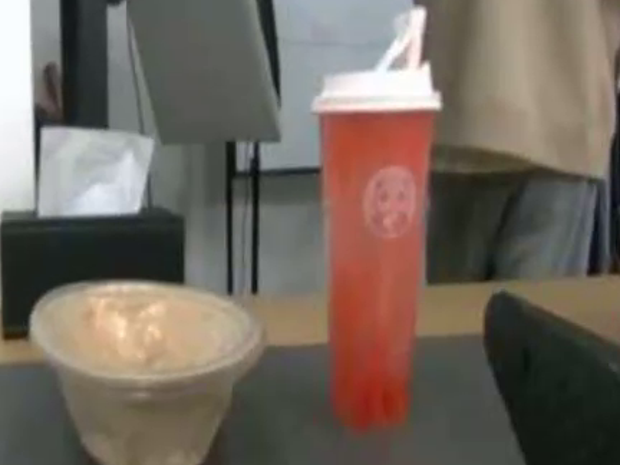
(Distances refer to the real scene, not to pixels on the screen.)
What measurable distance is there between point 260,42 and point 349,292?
1455 millimetres

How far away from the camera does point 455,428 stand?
0.529 m

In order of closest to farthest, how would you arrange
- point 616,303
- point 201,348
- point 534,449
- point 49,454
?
point 534,449 → point 49,454 → point 201,348 → point 616,303

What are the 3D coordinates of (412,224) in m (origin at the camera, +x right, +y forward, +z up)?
(0.067, 0.505, 0.003)

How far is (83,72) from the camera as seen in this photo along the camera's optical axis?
0.975 meters

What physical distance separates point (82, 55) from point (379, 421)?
0.659 metres

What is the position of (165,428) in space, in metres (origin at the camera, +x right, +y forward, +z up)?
(-0.082, 0.384, -0.083)

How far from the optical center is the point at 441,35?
55.21 inches

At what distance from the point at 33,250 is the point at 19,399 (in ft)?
0.617

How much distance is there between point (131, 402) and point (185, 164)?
2714mm

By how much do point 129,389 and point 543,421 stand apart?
27.8cm

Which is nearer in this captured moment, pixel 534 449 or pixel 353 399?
pixel 534 449

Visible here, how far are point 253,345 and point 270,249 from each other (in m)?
2.704

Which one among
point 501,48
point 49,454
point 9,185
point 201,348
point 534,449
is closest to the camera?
point 534,449

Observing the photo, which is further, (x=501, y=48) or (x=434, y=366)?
(x=501, y=48)

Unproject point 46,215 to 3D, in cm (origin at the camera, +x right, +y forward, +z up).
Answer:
(-28.3, 71.5, 1.6)

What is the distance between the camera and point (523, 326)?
12.0 cm

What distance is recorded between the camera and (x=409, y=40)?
0.526m

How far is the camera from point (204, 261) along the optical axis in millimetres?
3076

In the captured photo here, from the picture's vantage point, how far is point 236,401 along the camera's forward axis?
54.7 cm

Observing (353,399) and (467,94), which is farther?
(467,94)

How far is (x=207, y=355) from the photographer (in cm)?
48.5

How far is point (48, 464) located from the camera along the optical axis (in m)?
0.422
